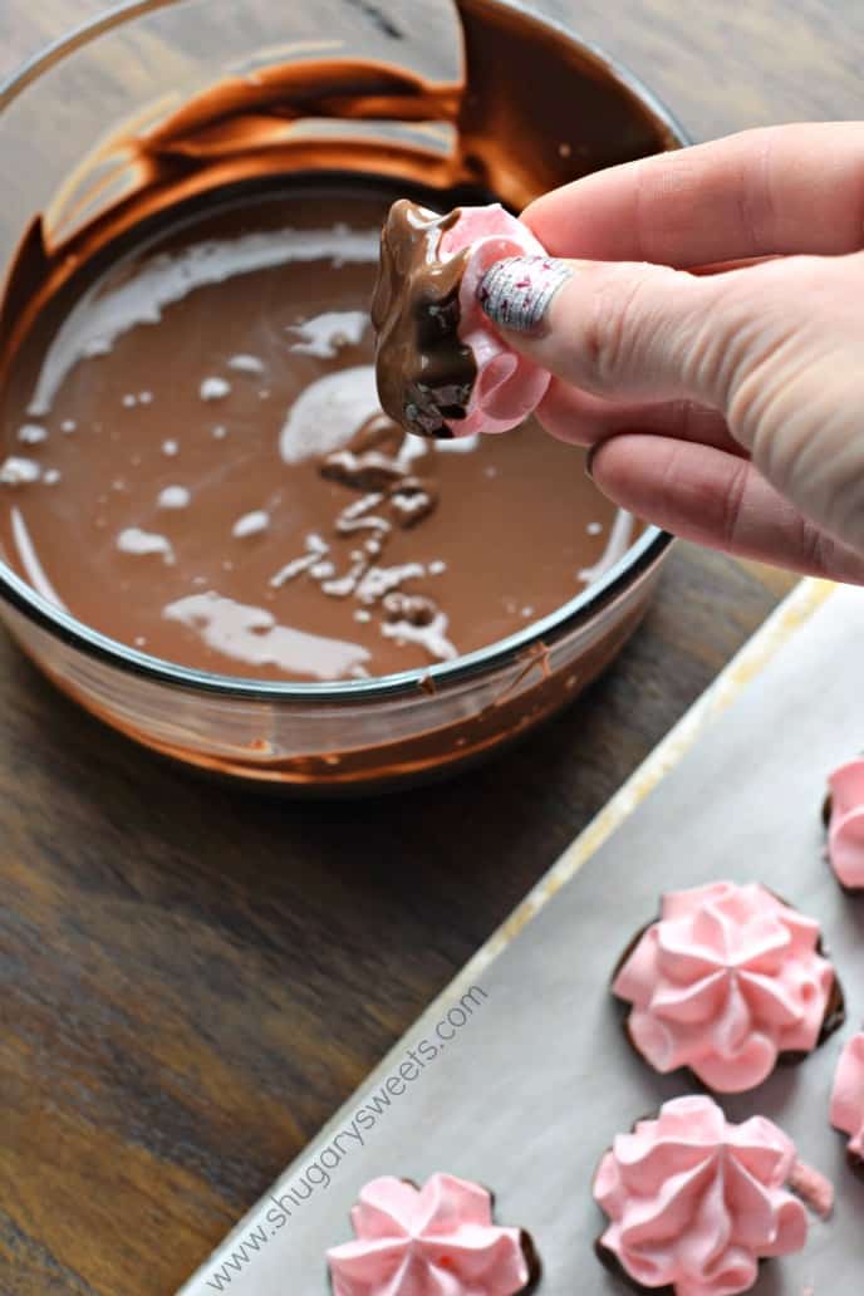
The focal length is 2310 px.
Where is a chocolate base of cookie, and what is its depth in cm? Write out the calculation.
Location: (783, 1058)
Endpoints: (622, 1014), (845, 1019)
Apparent size = √((845 − 622)² + (1019 − 1014)²) = 223 px
True size ≈ 3.8 cm
Depth = focal length × true size / apparent size = 2310 × 3.8 / 223 = 39.4 cm
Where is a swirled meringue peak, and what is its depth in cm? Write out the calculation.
Location: (729, 985)
Endpoints: (614, 993), (834, 977)
Apparent size = √((834 − 614)² + (993 − 977)²) = 221 px
True size ≈ 3.8 cm
Depth = focal length × true size / apparent size = 2310 × 3.8 / 221 = 39.7 cm
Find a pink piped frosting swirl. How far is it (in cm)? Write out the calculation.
Location: (476, 329)
Endpoints: (484, 207), (501, 431)
Apparent size = √((501 − 484)² + (431 − 207)²) = 225 px
True size ≈ 3.5 cm
Depth = focal length × true size / apparent size = 2310 × 3.5 / 225 = 35.9 cm
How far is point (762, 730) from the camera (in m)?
0.417
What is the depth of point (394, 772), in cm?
39.9
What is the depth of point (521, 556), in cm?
42.5
